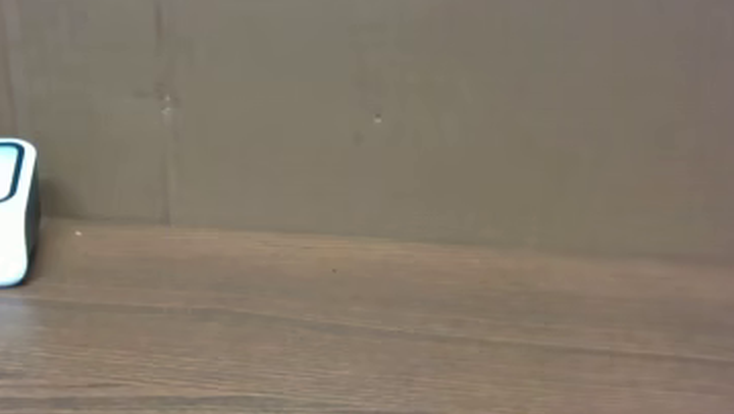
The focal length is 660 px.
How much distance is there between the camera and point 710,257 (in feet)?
2.109

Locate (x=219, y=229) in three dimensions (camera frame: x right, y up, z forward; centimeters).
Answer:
(-14.4, -2.2, 62.6)

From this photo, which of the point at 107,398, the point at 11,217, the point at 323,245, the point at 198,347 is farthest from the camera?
the point at 323,245

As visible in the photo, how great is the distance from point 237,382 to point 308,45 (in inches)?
11.79

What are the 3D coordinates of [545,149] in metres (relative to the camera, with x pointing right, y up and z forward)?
(0.152, 0.049, 0.605)

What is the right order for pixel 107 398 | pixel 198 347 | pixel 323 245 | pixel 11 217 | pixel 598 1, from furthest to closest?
pixel 323 245, pixel 598 1, pixel 11 217, pixel 198 347, pixel 107 398

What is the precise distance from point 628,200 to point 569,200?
50mm

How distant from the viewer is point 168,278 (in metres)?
0.528

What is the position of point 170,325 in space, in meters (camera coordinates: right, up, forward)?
(-0.143, -0.086, 0.461)

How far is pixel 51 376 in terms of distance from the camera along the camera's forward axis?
392 millimetres

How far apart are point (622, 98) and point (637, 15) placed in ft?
0.218

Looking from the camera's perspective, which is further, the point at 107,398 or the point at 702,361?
the point at 702,361

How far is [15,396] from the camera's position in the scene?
36.9 cm

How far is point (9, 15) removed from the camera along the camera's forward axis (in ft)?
1.839

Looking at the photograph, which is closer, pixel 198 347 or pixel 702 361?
pixel 198 347

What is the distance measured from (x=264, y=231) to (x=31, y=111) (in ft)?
0.811

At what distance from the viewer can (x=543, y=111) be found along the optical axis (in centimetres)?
59.3

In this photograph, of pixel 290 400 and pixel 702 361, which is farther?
pixel 702 361

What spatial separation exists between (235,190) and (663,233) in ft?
1.284

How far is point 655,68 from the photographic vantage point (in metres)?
0.580

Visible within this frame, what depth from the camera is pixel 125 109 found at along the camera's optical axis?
59.2 centimetres

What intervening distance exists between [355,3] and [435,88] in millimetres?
98

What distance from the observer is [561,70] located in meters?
0.581
